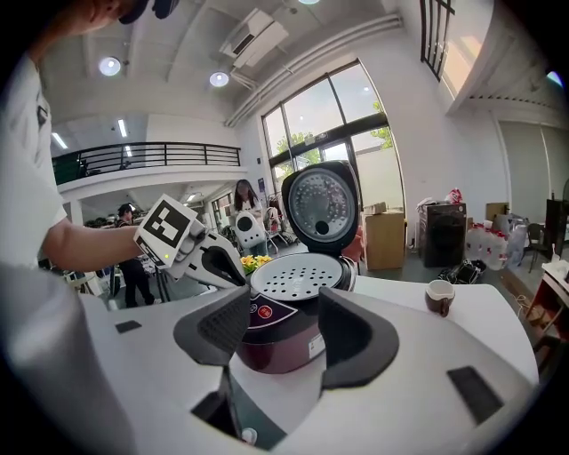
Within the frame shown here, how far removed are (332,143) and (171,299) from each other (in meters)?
4.663

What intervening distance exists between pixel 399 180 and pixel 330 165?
3021 mm

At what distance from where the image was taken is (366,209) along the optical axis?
1.782m

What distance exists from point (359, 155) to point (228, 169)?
398.8cm

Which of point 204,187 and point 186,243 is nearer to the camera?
point 186,243

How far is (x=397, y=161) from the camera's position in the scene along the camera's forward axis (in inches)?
84.23

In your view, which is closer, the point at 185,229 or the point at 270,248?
the point at 185,229

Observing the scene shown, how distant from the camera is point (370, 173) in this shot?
2609 mm

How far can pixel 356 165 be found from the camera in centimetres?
273.4

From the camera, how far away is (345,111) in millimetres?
2542

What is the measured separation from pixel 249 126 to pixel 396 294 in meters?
5.633

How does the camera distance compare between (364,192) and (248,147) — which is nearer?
(364,192)

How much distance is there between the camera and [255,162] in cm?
437.2

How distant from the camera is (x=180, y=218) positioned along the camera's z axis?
6.77 inches

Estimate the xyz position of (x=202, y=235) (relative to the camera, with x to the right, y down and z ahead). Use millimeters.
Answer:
(-138, 21, 203)

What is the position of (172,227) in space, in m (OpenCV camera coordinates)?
(-0.160, 0.008, 0.158)

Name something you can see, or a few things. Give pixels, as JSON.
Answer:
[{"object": "cooker", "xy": [284, 343]}]

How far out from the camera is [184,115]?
3.209 metres
